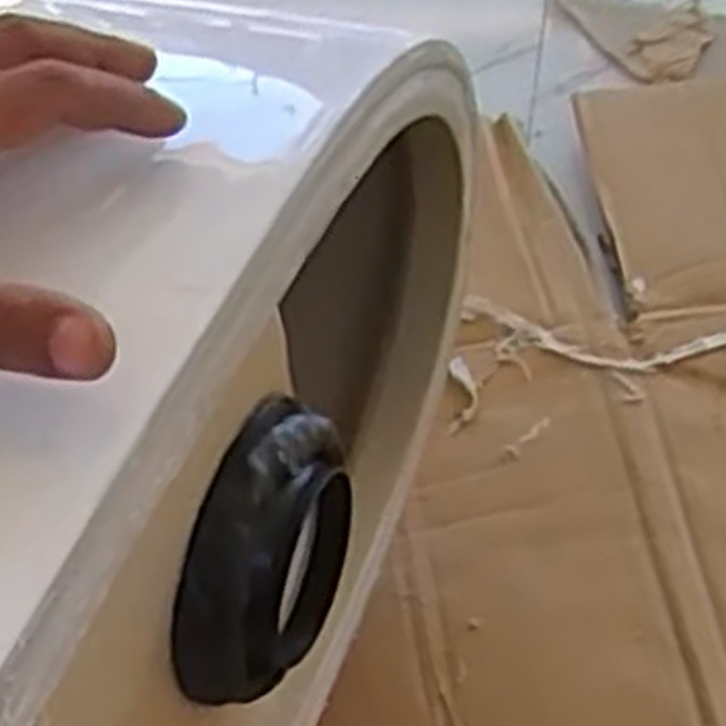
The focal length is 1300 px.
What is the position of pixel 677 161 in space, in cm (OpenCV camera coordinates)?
(18.4, -11.8, 78.8)

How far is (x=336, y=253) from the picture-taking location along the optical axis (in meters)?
0.574

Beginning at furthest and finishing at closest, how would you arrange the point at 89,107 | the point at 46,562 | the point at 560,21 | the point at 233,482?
the point at 560,21, the point at 233,482, the point at 89,107, the point at 46,562

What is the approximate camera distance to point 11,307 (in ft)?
1.079

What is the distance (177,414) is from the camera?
35.9 centimetres

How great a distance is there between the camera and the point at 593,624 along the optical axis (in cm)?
62.0

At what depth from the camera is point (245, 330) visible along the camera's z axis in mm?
400

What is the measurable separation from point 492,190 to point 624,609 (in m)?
0.286

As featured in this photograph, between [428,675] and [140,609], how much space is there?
0.231 m

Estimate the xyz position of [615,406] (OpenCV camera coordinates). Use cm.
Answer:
(13.2, 2.3, 69.6)

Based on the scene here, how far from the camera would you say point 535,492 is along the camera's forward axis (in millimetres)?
671

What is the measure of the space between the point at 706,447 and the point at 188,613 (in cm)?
33.8

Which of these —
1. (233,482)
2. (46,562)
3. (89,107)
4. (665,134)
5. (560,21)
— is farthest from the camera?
(560,21)

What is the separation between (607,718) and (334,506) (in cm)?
18.2

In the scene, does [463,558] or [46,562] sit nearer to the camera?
[46,562]

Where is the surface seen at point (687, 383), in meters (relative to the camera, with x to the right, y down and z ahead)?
(0.170, 0.011, 0.699)

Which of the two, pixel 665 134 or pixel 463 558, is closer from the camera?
pixel 463 558

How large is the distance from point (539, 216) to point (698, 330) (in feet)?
0.403

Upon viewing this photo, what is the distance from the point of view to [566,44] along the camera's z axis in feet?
2.917

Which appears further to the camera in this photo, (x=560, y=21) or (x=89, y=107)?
(x=560, y=21)

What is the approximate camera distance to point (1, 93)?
1.206 feet

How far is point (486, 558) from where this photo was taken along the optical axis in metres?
0.652

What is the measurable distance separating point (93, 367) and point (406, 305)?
292mm
